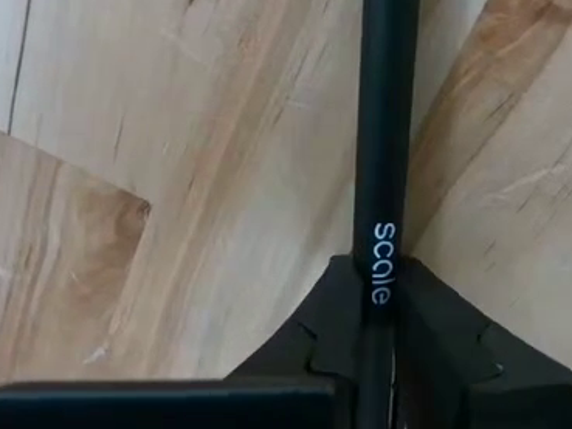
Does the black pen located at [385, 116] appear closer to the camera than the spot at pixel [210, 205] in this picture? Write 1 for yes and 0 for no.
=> 1
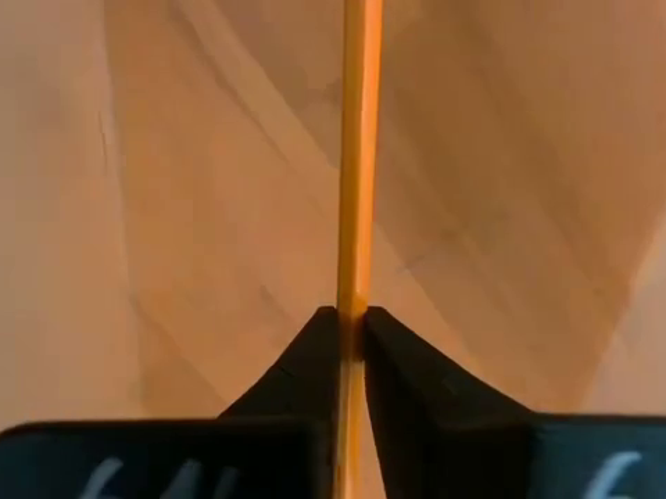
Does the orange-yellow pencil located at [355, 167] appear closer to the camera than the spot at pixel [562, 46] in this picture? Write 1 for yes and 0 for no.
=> 1
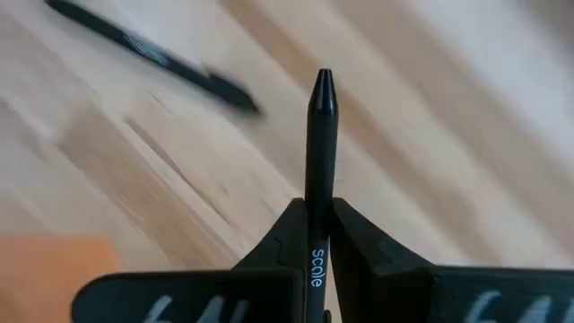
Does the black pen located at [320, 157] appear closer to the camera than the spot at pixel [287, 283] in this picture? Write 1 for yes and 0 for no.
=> 0
